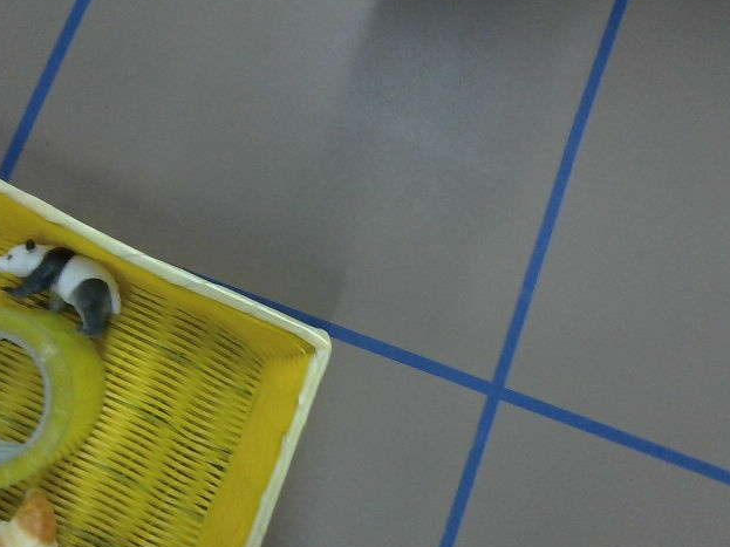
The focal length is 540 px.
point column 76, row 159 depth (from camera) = 38.8 centimeters
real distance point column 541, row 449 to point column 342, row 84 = 29.8 centimeters
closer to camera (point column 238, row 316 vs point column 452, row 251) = Point column 238, row 316
